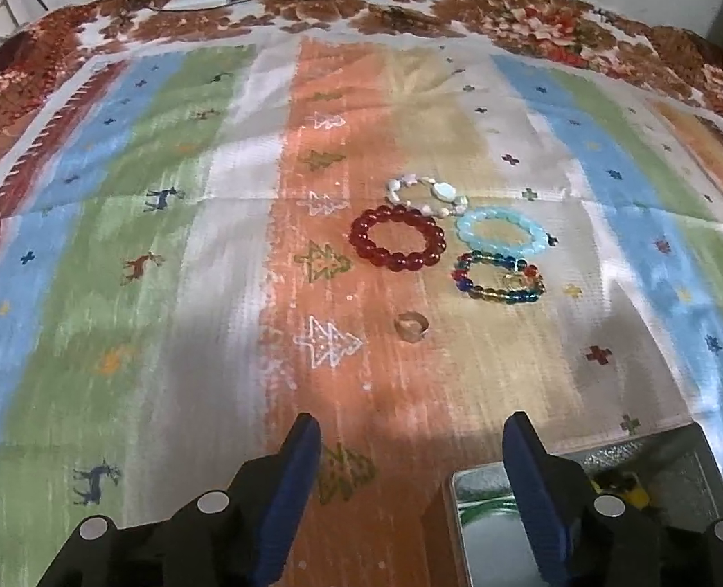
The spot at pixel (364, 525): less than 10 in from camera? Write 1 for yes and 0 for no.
1
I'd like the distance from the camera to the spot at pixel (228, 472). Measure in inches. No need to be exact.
8 in.
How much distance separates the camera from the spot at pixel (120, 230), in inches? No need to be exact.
12 in.
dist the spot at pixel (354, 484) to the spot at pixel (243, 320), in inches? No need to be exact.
5 in.
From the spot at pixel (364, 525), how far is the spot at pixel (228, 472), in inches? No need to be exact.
3 in.
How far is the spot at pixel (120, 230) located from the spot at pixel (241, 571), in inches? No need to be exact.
13 in.
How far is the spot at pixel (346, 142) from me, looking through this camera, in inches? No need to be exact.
16 in.
